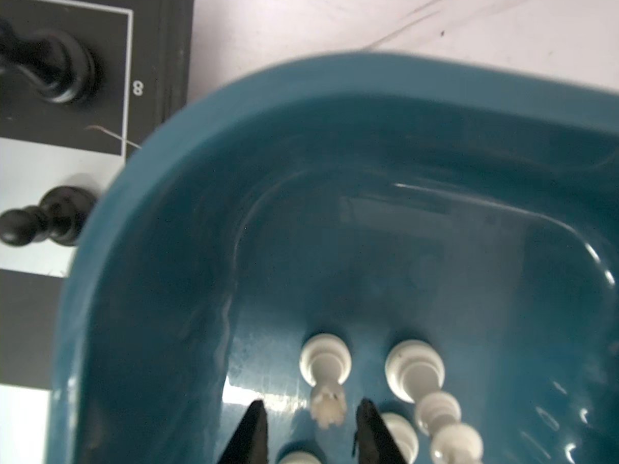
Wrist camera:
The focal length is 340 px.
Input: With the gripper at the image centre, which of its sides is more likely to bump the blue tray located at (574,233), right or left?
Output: right
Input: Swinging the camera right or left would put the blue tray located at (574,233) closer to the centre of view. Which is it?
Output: right
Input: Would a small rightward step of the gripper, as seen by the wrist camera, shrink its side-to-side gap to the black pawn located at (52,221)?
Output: no
